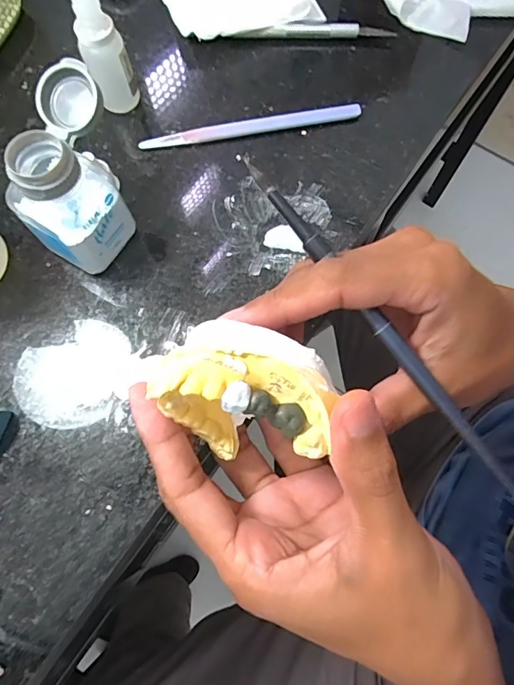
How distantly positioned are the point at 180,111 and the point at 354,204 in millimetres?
129

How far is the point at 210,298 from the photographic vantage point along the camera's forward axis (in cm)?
25.2

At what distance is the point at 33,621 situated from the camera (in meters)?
0.205

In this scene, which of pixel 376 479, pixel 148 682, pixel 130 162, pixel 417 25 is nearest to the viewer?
pixel 376 479

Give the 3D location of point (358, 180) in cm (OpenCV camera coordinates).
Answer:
(6.3, -10.0, 27.2)

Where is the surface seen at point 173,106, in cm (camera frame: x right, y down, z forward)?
(-5.4, -15.2, 29.0)

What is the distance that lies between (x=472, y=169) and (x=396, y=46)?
0.996m

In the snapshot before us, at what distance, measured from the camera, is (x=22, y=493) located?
0.728 feet

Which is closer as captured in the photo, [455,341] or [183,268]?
[455,341]

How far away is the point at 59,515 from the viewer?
0.720 ft

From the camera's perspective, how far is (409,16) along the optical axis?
320 mm

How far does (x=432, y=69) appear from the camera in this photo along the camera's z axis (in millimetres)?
302

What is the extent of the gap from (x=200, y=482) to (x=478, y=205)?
120.9 centimetres

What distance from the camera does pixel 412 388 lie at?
17.6 centimetres

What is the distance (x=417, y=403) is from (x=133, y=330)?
0.154 metres

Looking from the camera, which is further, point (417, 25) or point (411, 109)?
point (417, 25)

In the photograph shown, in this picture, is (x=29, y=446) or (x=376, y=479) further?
(x=29, y=446)

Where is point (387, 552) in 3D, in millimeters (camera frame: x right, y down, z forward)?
(42, 67, 138)

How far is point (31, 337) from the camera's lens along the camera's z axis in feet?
0.805

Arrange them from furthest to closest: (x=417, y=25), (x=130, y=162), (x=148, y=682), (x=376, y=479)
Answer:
(x=148, y=682)
(x=417, y=25)
(x=130, y=162)
(x=376, y=479)

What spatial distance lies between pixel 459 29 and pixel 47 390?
0.371 m

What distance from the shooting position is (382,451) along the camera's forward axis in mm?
139

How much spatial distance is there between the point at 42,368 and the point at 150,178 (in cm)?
12.9
